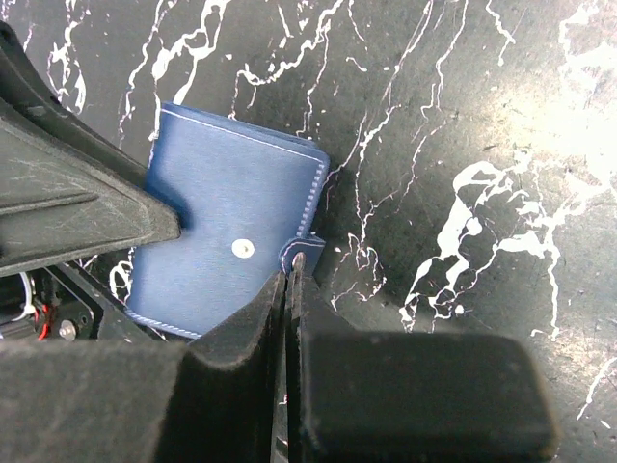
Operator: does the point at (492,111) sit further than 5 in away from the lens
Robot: yes
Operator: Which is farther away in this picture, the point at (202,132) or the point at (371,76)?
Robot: the point at (371,76)
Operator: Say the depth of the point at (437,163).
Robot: 7.4 in
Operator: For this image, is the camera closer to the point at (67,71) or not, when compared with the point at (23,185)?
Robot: no
